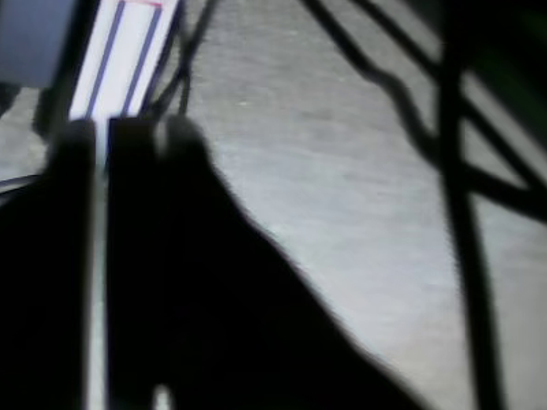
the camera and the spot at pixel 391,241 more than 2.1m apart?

No.

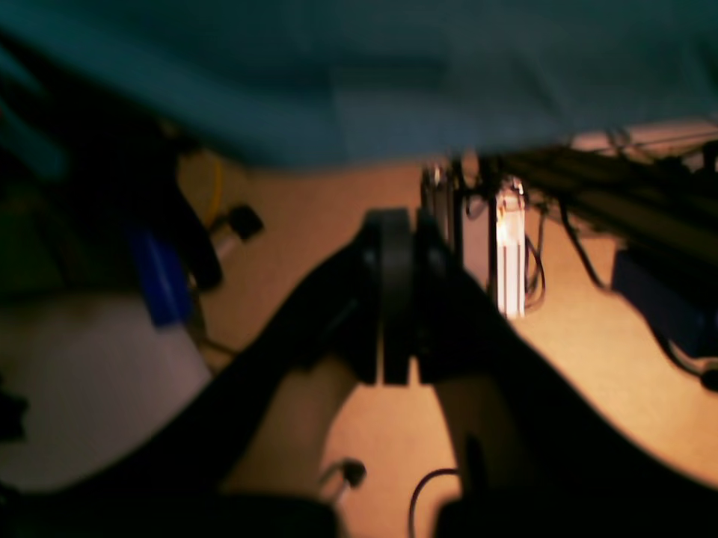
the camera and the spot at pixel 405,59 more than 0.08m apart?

Yes.

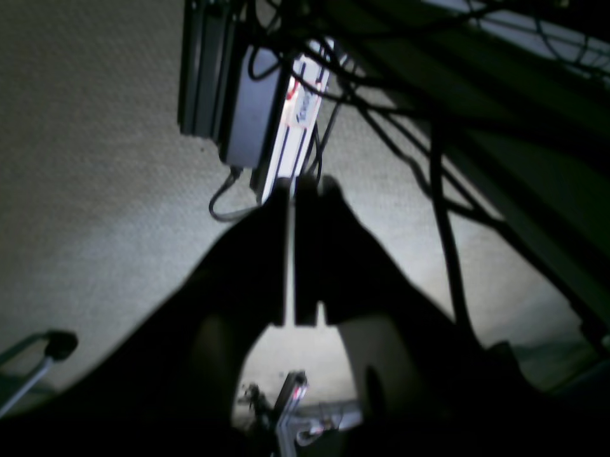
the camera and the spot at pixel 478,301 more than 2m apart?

No.

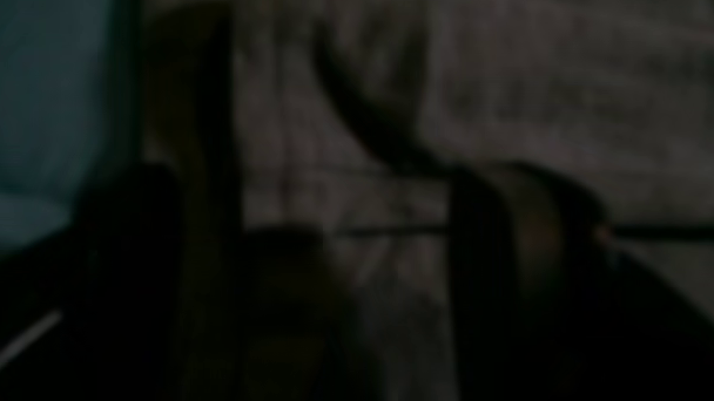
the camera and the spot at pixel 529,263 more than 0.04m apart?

Yes.

